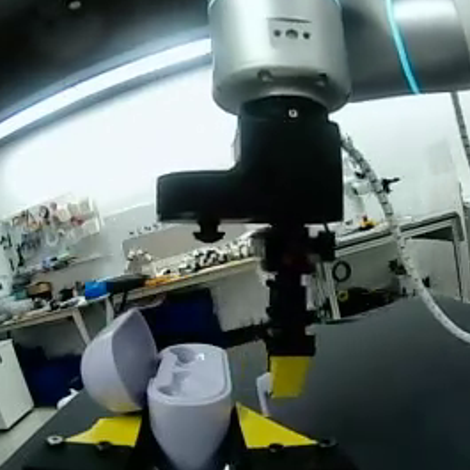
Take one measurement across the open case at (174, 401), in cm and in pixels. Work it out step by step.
Physical size ≈ 4.5 cm
Edge pixels: (83, 358), (228, 427)
Apparent size = √((228 - 83)² + (427 - 358)²) = 161 px
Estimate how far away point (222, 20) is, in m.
0.207
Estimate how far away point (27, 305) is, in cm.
311.7
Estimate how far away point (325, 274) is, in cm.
229.5
